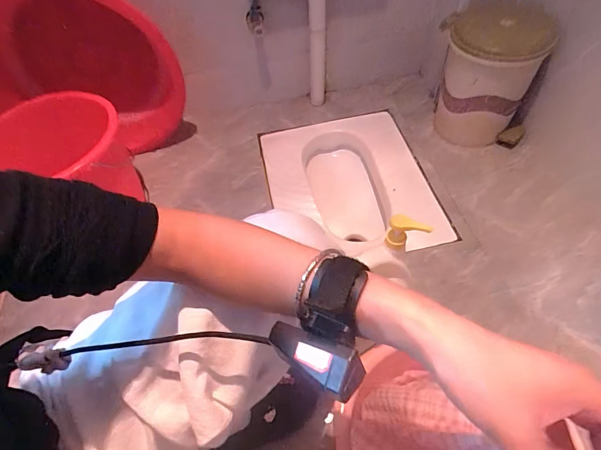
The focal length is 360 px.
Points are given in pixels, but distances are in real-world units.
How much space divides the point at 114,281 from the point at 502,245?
88.6cm

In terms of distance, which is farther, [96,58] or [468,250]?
[96,58]

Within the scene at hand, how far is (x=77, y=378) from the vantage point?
381mm

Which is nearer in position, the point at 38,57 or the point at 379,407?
the point at 379,407

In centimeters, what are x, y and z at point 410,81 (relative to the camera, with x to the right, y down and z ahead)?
(37.8, -49.6, 123.5)

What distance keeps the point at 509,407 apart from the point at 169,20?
1.220m

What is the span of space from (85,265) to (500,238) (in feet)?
2.997

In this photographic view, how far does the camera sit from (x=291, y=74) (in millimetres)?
1181

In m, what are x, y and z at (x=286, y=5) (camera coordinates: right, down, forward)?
(-0.038, -0.602, 0.984)

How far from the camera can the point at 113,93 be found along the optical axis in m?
1.100

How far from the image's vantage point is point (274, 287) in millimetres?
277

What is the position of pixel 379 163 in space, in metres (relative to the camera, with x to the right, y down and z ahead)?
(0.243, -0.190, 1.103)

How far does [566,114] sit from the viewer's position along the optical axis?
939 millimetres

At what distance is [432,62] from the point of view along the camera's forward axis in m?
1.197

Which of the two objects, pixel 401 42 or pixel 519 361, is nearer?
pixel 519 361

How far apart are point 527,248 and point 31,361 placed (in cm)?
97.3

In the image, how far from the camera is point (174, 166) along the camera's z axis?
3.770ft

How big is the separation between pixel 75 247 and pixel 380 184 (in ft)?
3.035

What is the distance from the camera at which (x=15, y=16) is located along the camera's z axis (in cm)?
94.2

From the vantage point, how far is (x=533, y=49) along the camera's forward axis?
0.836 metres

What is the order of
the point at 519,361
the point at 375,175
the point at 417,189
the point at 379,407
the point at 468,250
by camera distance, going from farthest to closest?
the point at 375,175, the point at 417,189, the point at 468,250, the point at 379,407, the point at 519,361

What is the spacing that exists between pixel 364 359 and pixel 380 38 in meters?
1.006

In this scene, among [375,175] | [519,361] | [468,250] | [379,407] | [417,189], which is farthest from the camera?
[375,175]
